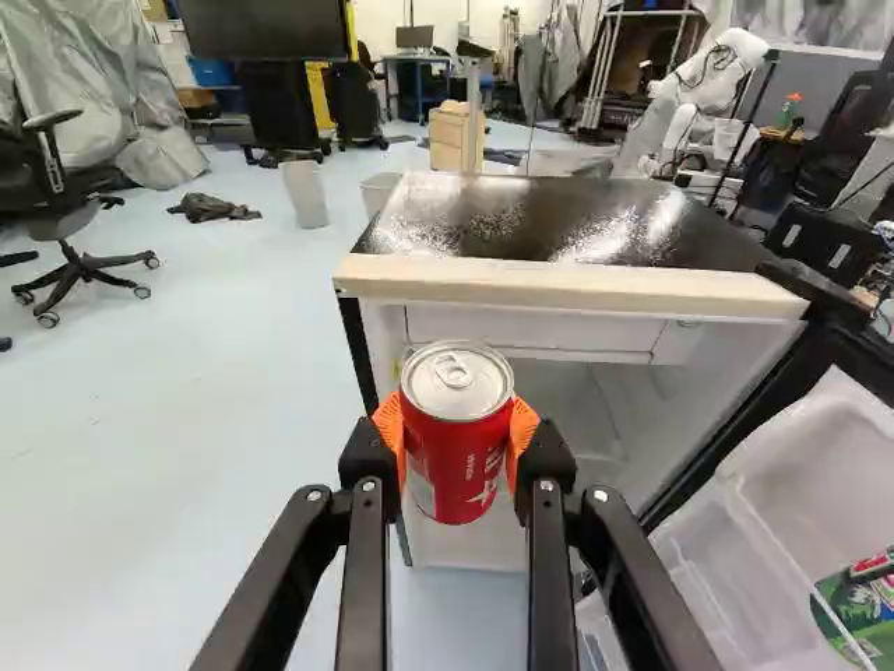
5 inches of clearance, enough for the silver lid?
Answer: Yes.
